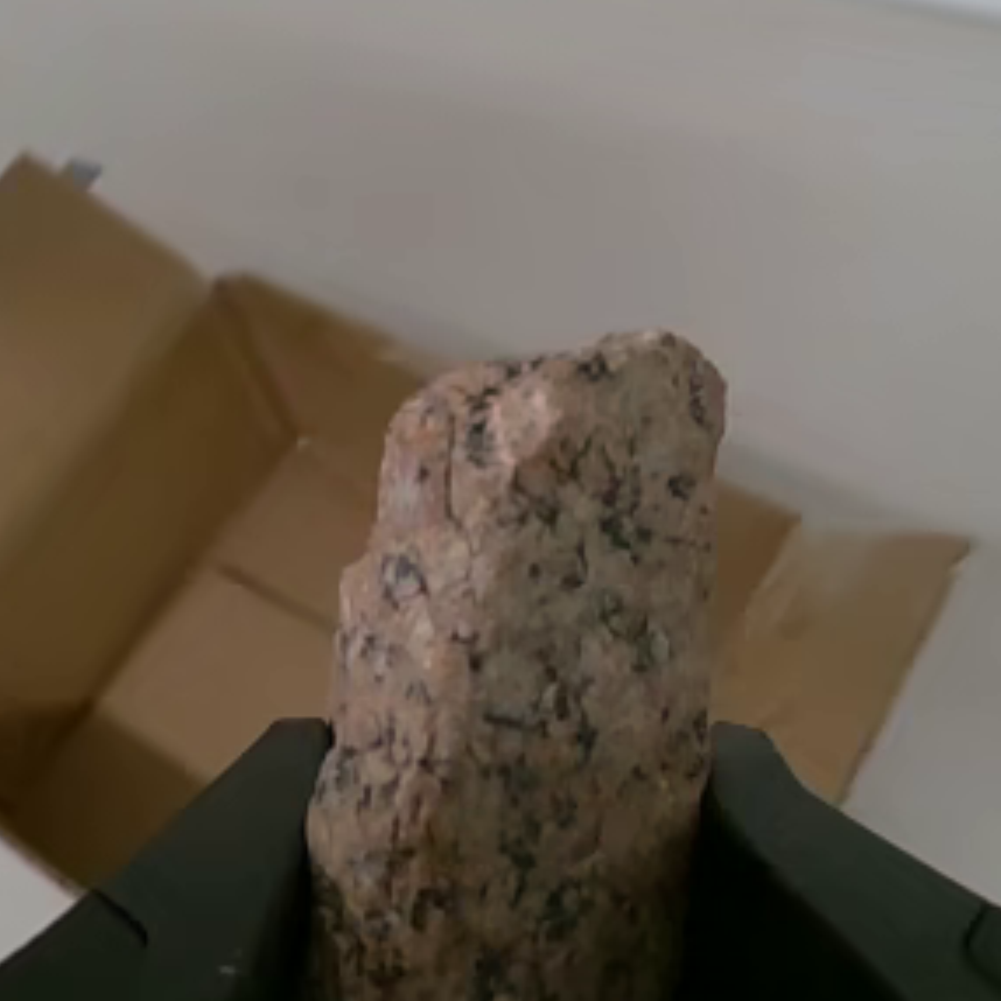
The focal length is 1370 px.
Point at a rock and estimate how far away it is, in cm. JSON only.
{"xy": [519, 712], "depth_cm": 7.9}
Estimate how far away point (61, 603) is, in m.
0.499
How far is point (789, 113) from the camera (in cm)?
59.8
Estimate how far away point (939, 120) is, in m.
0.576
